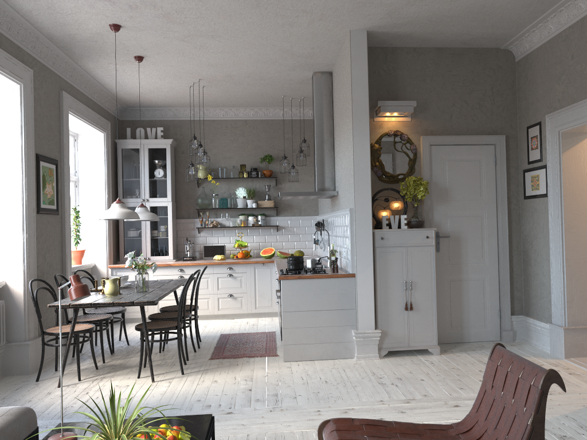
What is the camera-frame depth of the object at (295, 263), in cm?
530.3
